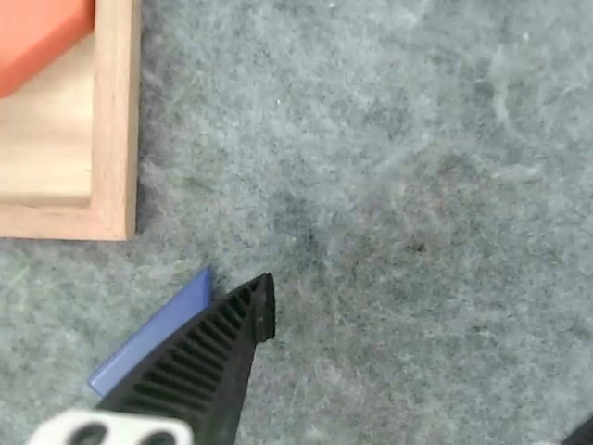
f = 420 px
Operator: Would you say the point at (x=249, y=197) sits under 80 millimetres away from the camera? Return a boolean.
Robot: false
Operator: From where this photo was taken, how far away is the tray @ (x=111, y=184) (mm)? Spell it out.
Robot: one hundred twenty-six millimetres
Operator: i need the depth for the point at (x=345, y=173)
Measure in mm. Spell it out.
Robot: one hundred thirty-eight millimetres
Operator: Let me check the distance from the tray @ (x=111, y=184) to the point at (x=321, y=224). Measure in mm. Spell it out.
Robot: sixty-six millimetres
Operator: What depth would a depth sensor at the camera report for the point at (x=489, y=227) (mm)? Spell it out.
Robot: one hundred forty-one millimetres
